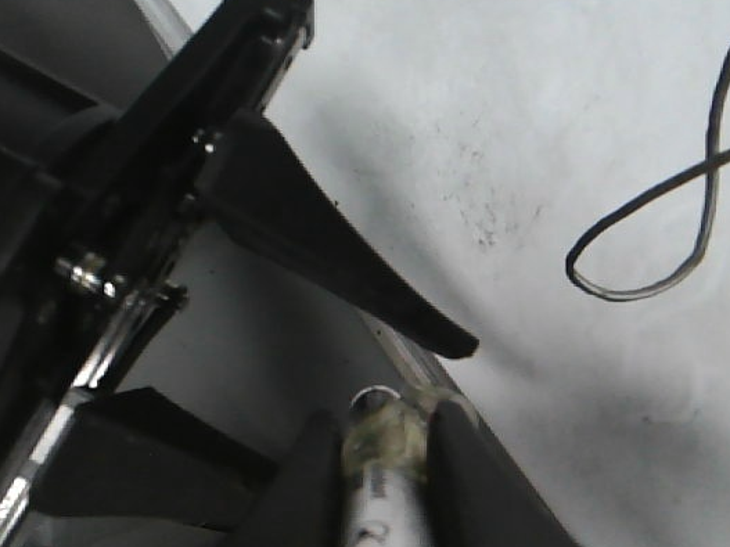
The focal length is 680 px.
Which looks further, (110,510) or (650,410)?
(650,410)

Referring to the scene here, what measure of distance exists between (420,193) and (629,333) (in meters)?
0.10

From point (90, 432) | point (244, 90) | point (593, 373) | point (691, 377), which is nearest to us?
point (90, 432)

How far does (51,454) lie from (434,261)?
16.3cm

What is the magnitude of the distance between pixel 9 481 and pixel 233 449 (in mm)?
44

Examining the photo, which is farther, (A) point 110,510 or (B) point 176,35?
(B) point 176,35

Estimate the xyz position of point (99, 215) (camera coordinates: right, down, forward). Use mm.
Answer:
(-54, -12, 140)

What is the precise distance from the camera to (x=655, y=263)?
0.20 meters

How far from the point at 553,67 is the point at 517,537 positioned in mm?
177

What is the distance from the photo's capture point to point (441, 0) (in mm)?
245

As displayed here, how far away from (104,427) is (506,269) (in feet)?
0.49

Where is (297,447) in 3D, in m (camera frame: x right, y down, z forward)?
(-0.010, 0.025, 0.098)

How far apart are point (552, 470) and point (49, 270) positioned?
0.18 metres

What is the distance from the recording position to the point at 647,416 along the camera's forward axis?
0.21 meters

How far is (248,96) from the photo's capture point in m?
0.17

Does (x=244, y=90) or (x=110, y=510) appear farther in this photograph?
(x=244, y=90)

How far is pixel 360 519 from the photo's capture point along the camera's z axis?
8.2cm

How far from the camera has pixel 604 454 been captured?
0.22m

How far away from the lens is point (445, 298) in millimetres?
265

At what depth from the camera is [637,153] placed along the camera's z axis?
0.20m

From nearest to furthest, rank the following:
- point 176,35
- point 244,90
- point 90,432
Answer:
point 90,432 → point 244,90 → point 176,35

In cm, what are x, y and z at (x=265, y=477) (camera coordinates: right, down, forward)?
(-2.1, 4.3, 14.5)

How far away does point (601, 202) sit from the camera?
8.33 inches
